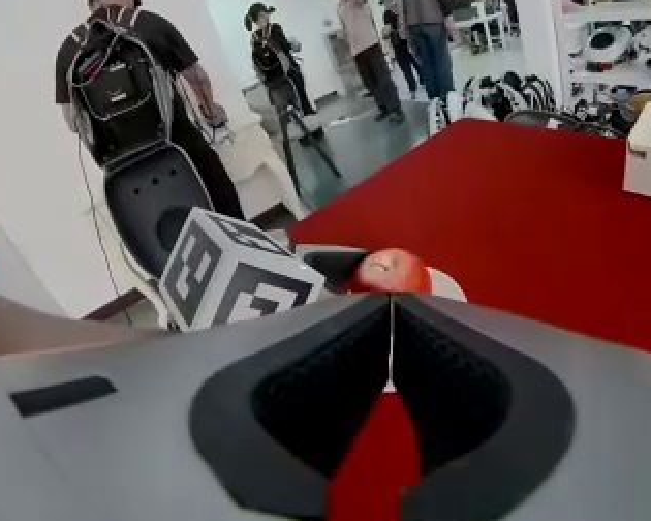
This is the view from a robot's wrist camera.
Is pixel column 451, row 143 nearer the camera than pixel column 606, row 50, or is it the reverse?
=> pixel column 451, row 143
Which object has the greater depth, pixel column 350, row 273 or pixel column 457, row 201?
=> pixel column 457, row 201
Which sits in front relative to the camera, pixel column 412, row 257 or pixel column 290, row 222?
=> pixel column 412, row 257
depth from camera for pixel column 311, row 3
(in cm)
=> 362.4
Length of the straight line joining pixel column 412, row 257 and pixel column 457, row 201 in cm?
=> 18.9
